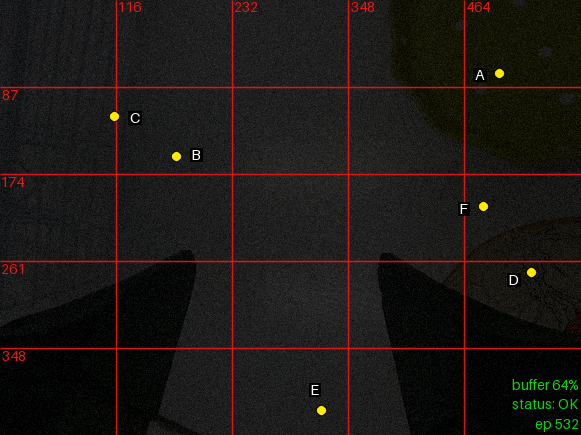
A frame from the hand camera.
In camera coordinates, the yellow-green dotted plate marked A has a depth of 22.7 centimetres.
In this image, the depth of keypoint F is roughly 23.6 centimetres.
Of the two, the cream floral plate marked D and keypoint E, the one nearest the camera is the cream floral plate marked D.
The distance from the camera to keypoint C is 41.1 centimetres.
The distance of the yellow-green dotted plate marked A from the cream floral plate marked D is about 12.7 centimetres.
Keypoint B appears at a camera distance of 36.6 centimetres.
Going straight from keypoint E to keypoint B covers 27.4 centimetres.
